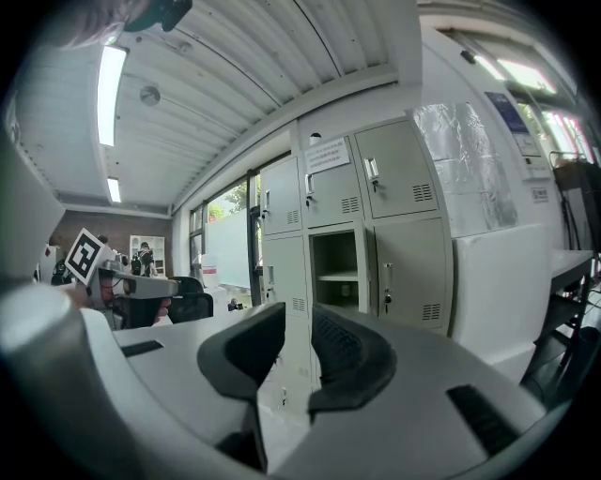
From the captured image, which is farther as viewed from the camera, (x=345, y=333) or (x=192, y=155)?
(x=192, y=155)

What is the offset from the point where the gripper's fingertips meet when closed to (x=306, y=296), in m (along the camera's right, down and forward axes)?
(0.045, 0.243, 0.562)

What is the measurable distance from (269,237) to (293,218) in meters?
0.19

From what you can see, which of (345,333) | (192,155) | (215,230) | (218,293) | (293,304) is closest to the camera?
(345,333)

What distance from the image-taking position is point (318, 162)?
0.65 meters

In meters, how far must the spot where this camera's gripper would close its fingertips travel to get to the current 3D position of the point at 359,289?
0.27

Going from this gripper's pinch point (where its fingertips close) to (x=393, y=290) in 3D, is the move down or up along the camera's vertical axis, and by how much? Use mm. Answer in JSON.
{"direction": "down", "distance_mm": 151}

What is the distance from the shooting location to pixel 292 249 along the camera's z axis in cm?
72.2

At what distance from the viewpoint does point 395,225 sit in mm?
477

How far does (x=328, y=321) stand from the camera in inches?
3.39

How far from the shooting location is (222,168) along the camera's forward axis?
2.05 metres

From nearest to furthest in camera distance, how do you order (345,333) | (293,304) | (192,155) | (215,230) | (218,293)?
(345,333), (293,304), (218,293), (192,155), (215,230)

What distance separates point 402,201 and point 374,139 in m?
0.31

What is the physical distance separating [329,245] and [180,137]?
239.1cm

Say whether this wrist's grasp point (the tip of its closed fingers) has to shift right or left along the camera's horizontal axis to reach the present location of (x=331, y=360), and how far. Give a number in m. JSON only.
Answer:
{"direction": "right", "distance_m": 0.029}

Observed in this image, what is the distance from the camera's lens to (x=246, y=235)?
6.959ft

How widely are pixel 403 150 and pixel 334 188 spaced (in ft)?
1.13

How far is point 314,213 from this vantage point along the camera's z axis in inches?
26.08

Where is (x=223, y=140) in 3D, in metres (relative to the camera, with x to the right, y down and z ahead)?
(-1.114, -1.426, 1.699)

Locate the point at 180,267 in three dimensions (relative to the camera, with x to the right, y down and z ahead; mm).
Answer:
(-3142, 819, 3093)

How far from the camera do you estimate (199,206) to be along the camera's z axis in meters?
3.18

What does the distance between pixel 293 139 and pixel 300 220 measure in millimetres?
1126

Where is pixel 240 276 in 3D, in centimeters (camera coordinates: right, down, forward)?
(-95.6, 64.6, 219.6)

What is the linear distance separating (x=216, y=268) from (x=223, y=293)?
0.36 meters

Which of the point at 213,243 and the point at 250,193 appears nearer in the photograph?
the point at 250,193

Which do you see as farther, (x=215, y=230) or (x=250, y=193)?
(x=215, y=230)

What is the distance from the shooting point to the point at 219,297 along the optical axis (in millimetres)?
1664
